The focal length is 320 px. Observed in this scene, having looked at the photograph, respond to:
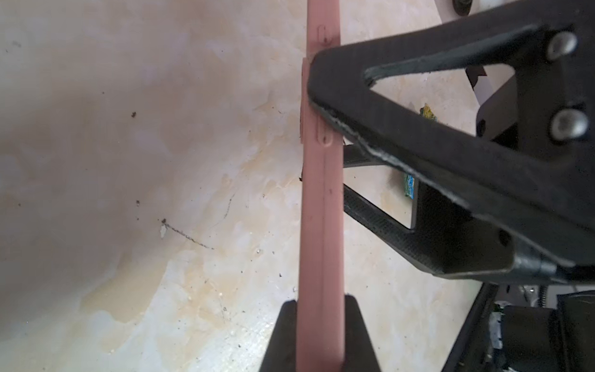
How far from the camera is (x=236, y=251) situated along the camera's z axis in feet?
0.730

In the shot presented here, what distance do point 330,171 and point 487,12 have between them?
0.059 metres

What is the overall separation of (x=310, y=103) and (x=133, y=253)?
0.490ft

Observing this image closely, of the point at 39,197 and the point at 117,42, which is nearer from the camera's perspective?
the point at 39,197

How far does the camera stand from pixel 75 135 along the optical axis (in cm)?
17.8

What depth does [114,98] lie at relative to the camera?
19.2 centimetres

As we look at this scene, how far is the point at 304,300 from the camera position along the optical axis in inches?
2.93

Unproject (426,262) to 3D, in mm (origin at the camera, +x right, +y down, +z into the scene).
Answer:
(61, 33, 152)

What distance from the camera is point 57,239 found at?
170 millimetres

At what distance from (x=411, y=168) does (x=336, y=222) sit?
0.075 feet

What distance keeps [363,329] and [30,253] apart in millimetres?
163

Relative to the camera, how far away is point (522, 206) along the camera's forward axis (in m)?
0.066

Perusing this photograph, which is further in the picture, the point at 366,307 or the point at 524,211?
the point at 366,307

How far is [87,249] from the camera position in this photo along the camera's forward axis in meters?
0.176

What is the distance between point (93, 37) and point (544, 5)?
0.732 feet

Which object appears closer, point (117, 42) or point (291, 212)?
point (117, 42)

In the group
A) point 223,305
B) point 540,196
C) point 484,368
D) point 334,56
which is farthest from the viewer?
point 484,368

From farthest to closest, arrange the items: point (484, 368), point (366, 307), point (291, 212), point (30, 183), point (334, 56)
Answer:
point (484, 368) → point (366, 307) → point (291, 212) → point (30, 183) → point (334, 56)

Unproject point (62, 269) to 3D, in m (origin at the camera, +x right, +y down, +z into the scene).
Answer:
(-0.114, 0.036, 0.170)

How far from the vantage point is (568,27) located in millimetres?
72

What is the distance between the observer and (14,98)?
0.542ft

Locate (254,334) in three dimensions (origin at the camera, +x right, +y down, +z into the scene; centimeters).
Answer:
(-2.7, 8.7, 22.2)

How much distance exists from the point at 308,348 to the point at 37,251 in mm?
156
